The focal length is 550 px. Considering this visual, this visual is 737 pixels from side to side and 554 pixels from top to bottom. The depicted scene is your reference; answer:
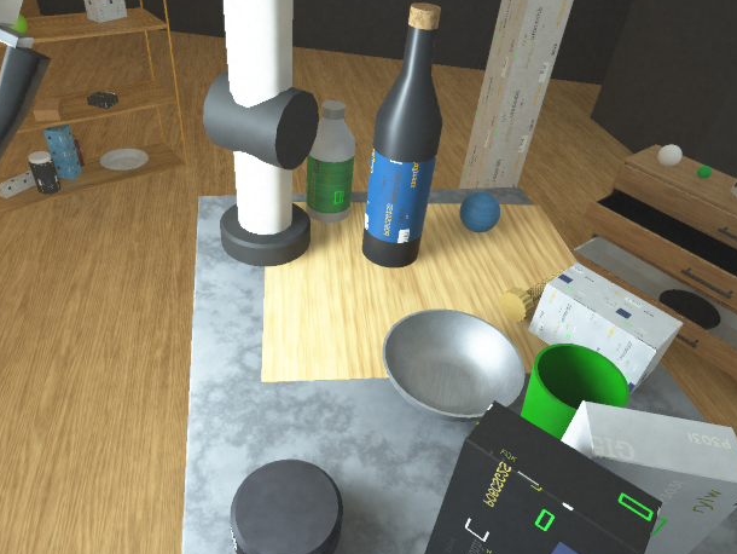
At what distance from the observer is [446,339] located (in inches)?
23.25

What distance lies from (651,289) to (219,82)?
5.597ft

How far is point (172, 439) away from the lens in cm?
136.1

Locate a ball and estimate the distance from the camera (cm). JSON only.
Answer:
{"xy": [480, 212], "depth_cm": 74.6}

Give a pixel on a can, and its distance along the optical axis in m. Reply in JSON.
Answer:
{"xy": [286, 517], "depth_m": 0.405}

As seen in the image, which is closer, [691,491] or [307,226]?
[691,491]

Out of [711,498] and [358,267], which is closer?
[711,498]

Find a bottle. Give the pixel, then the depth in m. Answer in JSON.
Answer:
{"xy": [405, 150], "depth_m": 0.599}

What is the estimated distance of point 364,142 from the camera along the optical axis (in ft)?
9.013

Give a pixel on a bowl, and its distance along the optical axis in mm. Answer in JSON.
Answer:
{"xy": [452, 364], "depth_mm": 579}

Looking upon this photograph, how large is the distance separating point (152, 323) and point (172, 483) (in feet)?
1.808

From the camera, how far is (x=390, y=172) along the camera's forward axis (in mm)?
620

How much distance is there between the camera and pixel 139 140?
2.541 meters

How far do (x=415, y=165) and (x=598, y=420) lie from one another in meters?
0.365

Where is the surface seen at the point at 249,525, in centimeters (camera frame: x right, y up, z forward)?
(-8.7, -18.1, 39.7)

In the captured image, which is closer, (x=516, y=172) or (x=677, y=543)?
(x=677, y=543)

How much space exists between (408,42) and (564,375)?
0.359 metres

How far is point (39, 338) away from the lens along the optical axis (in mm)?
1572

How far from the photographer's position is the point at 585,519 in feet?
0.855

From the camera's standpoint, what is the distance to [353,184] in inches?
95.04

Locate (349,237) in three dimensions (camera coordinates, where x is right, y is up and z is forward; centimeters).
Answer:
(-2.6, 5.4, 74.6)
